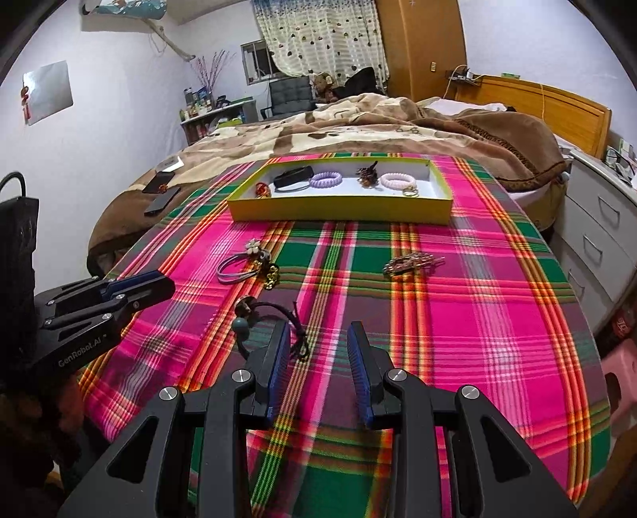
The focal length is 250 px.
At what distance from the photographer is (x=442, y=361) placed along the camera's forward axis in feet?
0.46

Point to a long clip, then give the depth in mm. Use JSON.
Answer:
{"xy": [410, 264], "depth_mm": 203}

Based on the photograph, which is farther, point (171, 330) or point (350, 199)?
point (350, 199)

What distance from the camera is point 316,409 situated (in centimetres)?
13.0

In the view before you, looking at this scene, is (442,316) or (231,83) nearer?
(442,316)

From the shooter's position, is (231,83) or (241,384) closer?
(241,384)

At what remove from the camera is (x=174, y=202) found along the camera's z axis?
59.6 centimetres

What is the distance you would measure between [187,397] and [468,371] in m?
0.16

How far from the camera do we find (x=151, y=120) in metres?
1.51

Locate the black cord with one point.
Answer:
(279,315)

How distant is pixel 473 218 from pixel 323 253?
0.19 meters

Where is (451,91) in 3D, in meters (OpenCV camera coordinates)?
(1.115, -1.449, 1.404)

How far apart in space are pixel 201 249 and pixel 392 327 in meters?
0.24

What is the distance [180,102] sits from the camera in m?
1.87

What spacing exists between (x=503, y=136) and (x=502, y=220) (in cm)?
71.8

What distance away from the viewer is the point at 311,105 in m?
2.08

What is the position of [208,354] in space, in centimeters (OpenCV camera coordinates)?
(-8.3, 6.7, 16.7)

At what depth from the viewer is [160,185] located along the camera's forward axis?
2.369 feet

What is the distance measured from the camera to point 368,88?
201.5 centimetres
